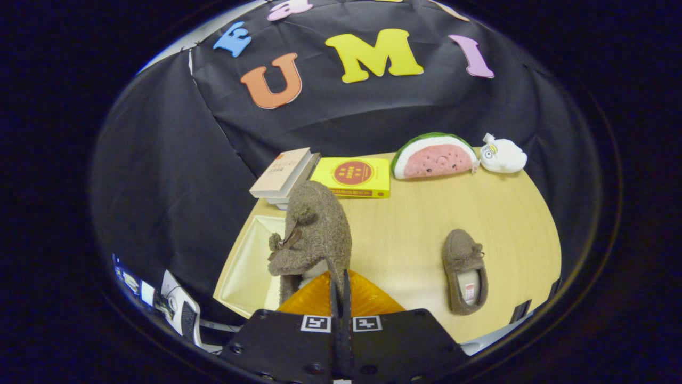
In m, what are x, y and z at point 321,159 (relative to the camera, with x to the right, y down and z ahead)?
(-0.098, -0.164, 0.668)

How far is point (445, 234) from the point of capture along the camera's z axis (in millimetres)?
381

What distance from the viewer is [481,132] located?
61.3 cm

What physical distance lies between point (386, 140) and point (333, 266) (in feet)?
2.583

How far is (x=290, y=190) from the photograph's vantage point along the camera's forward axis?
1.864 ft

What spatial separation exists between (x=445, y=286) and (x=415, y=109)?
0.766 metres

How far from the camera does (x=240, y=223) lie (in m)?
0.959

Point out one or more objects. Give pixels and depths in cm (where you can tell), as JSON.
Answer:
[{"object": "shoe", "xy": [314, 234]}, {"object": "open box", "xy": [242, 262], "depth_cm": 31.1}, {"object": "wooden table", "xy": [415, 229], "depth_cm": 42.4}]

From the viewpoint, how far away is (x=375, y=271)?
366mm

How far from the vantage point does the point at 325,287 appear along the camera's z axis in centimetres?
10.4

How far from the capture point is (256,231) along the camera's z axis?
375mm

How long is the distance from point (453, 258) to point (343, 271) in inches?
10.50

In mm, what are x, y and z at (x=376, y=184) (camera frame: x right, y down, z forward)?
(95, -39, 533)

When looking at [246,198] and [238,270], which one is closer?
[238,270]

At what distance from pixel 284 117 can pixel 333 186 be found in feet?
1.775

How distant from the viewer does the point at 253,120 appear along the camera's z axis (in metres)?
0.757

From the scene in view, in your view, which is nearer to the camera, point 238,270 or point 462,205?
point 238,270

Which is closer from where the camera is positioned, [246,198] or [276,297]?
[276,297]
